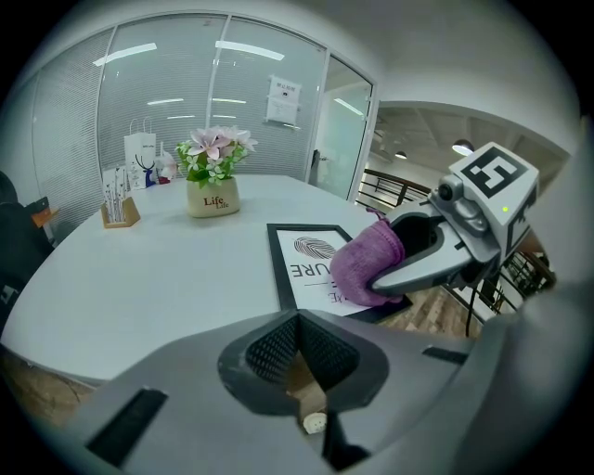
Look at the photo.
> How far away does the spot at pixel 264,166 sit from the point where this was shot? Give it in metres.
Roughly 1.354 m.
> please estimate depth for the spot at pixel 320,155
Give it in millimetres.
The spot at pixel 320,155 sits about 2284 mm away.
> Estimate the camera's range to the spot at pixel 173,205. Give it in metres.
The depth is 0.316 m.
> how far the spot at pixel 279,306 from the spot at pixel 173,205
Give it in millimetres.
Roughly 414 mm.
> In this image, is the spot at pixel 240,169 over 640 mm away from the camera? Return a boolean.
True
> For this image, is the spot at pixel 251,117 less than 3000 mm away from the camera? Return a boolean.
True
